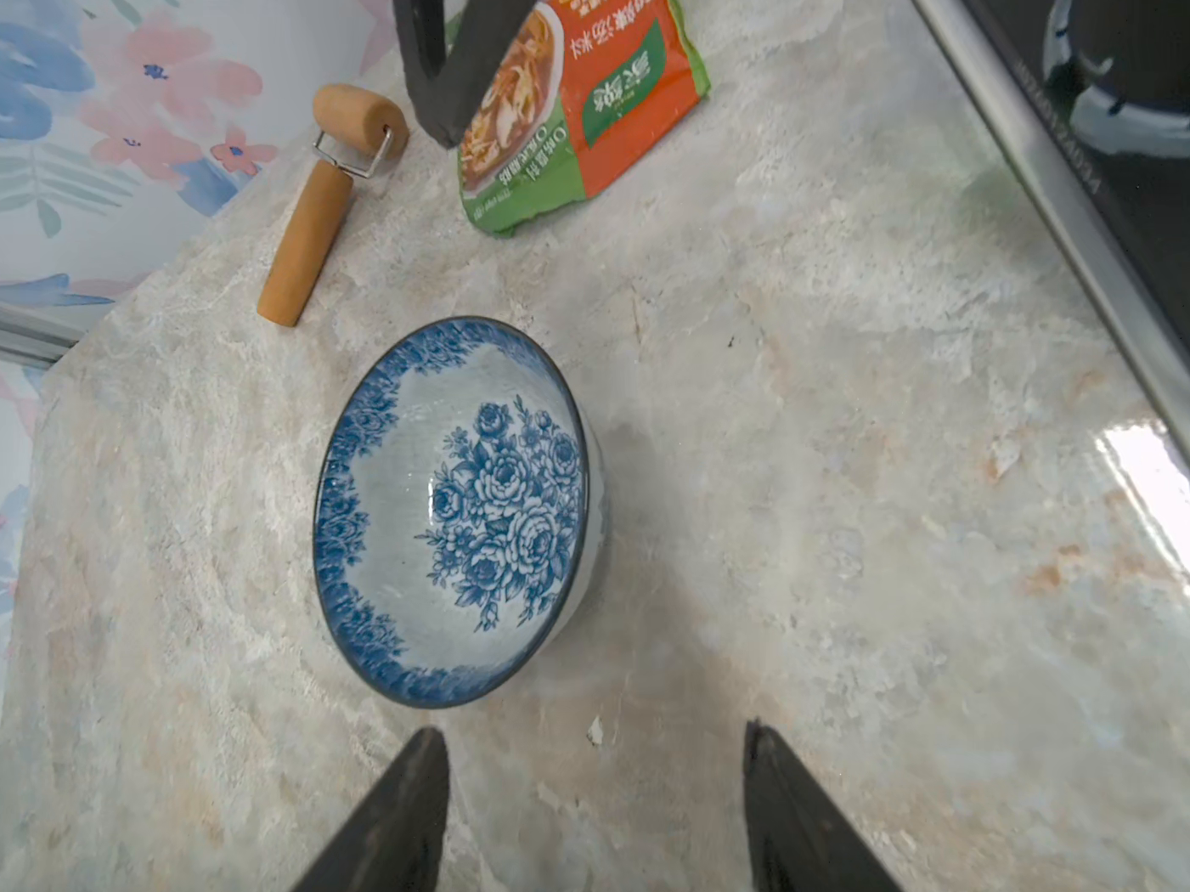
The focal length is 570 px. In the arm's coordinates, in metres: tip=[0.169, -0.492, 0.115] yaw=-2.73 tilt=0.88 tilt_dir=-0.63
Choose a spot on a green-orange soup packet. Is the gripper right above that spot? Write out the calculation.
Green-orange soup packet: pixel (582, 76)
Going straight down, the gripper lands at: (767, 672)
Gap right in the image ≈ -0.062 m
Gap up in the image ≈ 0.236 m
Image right, in the arm's axes = (cos(yaw), sin(yaw)) = (cos(-2.73), sin(-2.73)) = (-0.916, -0.400)
Image up, in the arm's axes = (-sin(yaw), cos(yaw)) = (0.400, -0.916)
Move = gap right × image right + gap up × image up = -0.062 × (-0.916, -0.400) + 0.236 × (0.400, -0.916) = (0.151, -0.191) m
Goal = tip + move = (0.169, -0.492) + (0.151, -0.191) = (0.320, -0.683) m
Length of the move = √(0.151² + (-0.191)²) = 0.243 m
Lined up (within 0.02 m)? 0.243 ≥ 0.02, so no
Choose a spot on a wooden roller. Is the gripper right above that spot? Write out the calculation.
Wooden roller: pixel (317, 209)
Going straight down, the gripper lands at: (767, 672)
Gap right in the image ≈ -0.230 m
Gap up in the image ≈ 0.221 m
Image right, in the arm's axes = (cos(yaw), sin(yaw)) = (cos(-2.73), sin(-2.73)) = (-0.916, -0.400)
Image up, in the arm's axes = (-sin(yaw), cos(yaw)) = (0.400, -0.916)
Move = gap right × image right + gap up × image up = -0.230 × (-0.916, -0.400) + 0.221 × (0.400, -0.916) = (0.299, -0.110) m
Goal = tip + move = (0.169, -0.492) + (0.299, -0.110) = (0.468, -0.602) m
Length of the move = √(0.299² + (-0.110)²) = 0.319 m
Lined up (within 0.02 m)? 0.319 ≥ 0.02, so no
